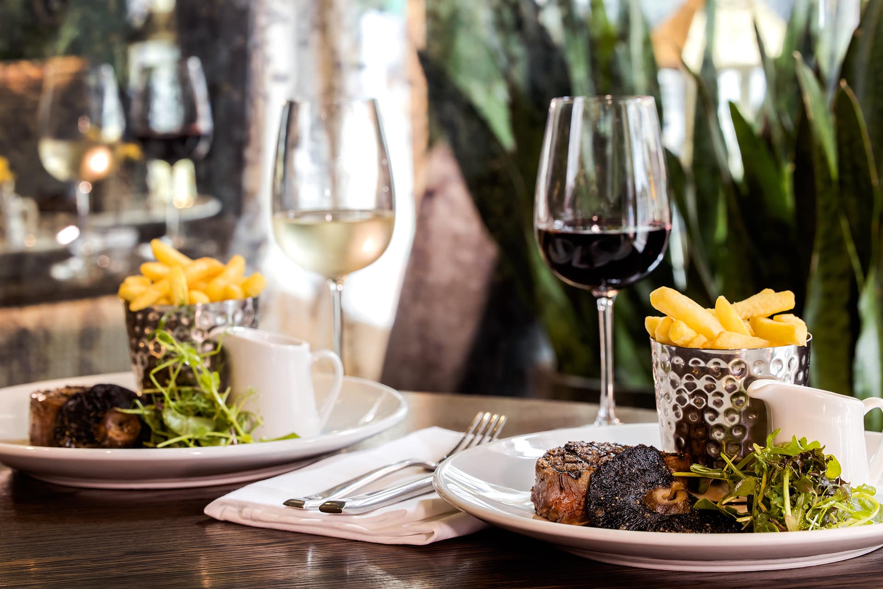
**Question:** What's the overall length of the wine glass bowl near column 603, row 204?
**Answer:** Around 0.216 meters long.

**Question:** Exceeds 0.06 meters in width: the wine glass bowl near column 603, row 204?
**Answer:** Yes.

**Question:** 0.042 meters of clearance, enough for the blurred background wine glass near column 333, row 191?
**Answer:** No.

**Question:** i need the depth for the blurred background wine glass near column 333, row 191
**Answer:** Depth: 1.163 meters.

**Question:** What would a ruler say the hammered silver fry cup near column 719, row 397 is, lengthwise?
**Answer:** Probably 0.089 meters.

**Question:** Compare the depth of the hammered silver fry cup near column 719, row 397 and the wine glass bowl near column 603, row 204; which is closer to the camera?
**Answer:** It's the hammered silver fry cup.

